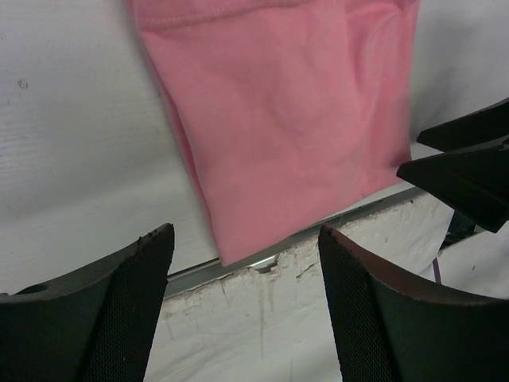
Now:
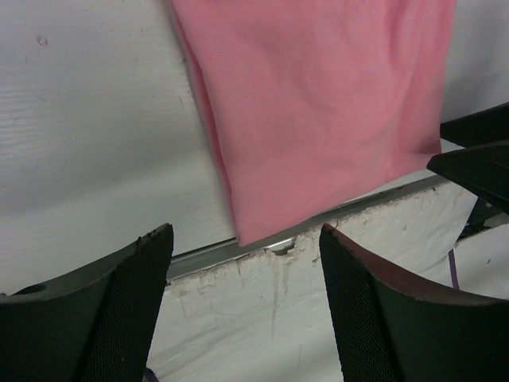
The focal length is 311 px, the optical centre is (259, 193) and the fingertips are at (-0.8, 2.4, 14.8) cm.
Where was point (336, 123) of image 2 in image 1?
[308, 146]
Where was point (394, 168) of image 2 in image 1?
[370, 184]
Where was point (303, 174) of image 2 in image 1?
[280, 194]
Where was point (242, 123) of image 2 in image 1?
[218, 150]
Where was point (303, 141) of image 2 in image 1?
[278, 163]
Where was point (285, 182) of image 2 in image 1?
[263, 203]
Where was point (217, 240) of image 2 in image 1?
[200, 262]
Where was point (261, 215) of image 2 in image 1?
[241, 235]
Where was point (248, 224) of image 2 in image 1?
[229, 243]
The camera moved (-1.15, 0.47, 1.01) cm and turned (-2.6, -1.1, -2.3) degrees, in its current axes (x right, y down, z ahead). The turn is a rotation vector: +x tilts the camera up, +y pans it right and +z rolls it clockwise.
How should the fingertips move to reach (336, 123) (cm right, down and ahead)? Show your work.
Match in image 1: (308, 146)
Lens distortion: small
Without the rotation = (308, 146) rotated by (2.6, 1.1, 2.3) degrees = (317, 133)
Shift in x = 317 - 336 = -19 px
Pixels from centre = 317 - 259 = 58 px
Depth = (focal length * move right - pixels from centre * move ahead) / shift = (311 * (-1.15) - 58 * 1.01) / (-19) = (-357.65 - 58.58) / (-19) = -416.23 / (-19) = 21.9 cm
Right of the camera = (x - centre x) * depth / focal length = (336 - 259) * 21.9 / 311 = 5.4 cm
Down from the camera = (y - centre y) * depth / focal length = (123 - 193) * 21.9 / 311 = -4.9 cm
From the fingertips = (right, down, depth) - fingertips = (5.4, -4.9, 21.9) - (-0.8, 2.4, 14.8) = (6.2, -7.3, 7.1) cm
If I closed now, would that point be between the fingertips? no
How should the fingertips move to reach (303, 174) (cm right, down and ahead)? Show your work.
Match in image 1: (280, 194)
Lens distortion: small
Without the rotation = (280, 194) rotated by (2.6, 1.1, 2.3) degrees = (286, 181)
Shift in x = 286 - 303 = -17 px
Pixels from centre = 286 - 259 = 27 px
Depth = (focal length * move right - pixels from centre * move ahead) / shift = (311 * (-1.15) - 27 * 1.01) / (-17) = (-357.65 - 27.27) / (-17) = -384.92 / (-17) = 22.6 cm
Right of the camera = (x - centre x) * depth / focal length = (303 - 259) * 22.6 / 311 = 3.2 cm
Down from the camera = (y - centre y) * depth / focal length = (174 - 193) * 22.6 / 311 = -1.4 cm
From the fingertips = (right, down, depth) - fingertips = (3.2, -1.4, 22.6) - (-0.8, 2.4, 14.8) = (4.0, -3.8, 7.8) cm
If I closed now, would that point be between the fingertips? no
